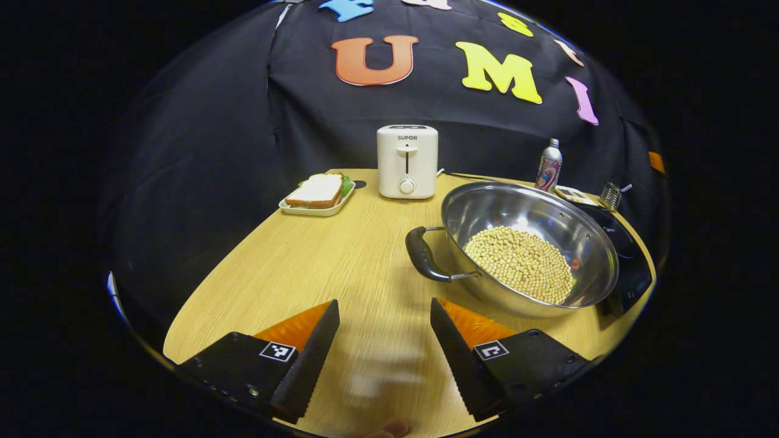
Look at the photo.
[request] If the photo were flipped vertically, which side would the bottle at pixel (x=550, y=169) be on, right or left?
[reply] right
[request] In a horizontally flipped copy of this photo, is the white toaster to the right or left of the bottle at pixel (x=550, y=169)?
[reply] right
